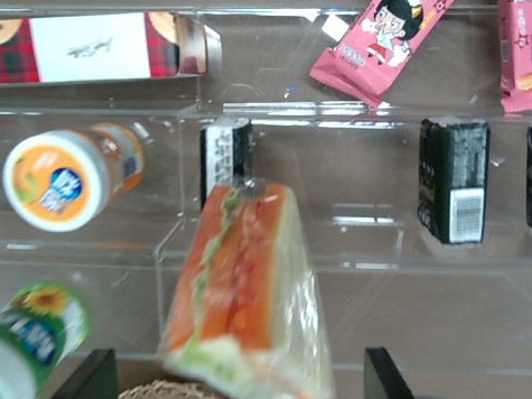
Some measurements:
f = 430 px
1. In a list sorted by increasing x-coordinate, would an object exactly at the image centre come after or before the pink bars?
before
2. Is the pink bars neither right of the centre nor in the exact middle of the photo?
no
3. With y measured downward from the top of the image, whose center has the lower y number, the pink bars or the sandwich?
the pink bars
